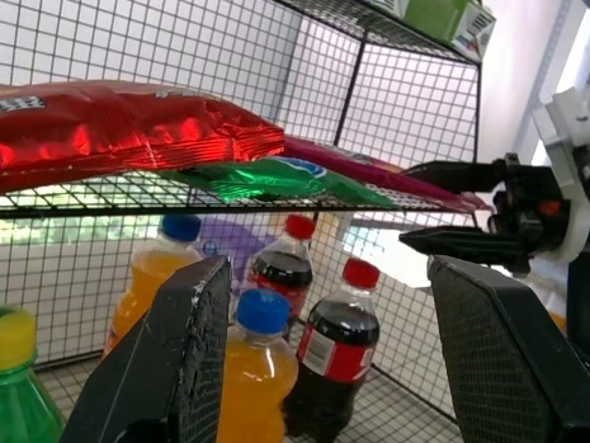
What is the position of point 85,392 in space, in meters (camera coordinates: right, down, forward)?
(-0.027, 0.022, 0.064)

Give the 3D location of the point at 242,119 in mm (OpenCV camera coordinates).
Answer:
(-21, -41, 203)

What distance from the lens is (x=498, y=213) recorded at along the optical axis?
351mm

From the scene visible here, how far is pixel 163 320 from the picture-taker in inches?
2.84

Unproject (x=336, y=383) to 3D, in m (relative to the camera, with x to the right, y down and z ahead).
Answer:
(0.031, 0.123, 0.375)

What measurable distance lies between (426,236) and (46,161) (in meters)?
0.24

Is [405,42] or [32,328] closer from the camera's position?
[32,328]

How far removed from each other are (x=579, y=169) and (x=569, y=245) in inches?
1.94

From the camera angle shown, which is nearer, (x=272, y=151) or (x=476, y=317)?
(x=476, y=317)

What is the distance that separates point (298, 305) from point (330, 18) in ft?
0.84

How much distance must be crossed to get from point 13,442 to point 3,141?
12.1 centimetres

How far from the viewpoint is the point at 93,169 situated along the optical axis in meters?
0.16

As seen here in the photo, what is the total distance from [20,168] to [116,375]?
4.26 inches

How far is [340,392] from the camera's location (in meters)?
0.38

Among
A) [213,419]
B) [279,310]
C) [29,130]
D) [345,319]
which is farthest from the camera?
[345,319]

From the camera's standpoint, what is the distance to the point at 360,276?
14.86 inches

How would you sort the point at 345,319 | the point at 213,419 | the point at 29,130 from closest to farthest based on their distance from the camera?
1. the point at 213,419
2. the point at 29,130
3. the point at 345,319

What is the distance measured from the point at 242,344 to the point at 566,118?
8.99 inches

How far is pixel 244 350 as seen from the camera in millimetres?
260

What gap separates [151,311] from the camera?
0.244 ft

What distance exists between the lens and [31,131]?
0.15 metres

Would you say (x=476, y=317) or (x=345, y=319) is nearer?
(x=476, y=317)

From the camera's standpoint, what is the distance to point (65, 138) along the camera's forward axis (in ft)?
0.53
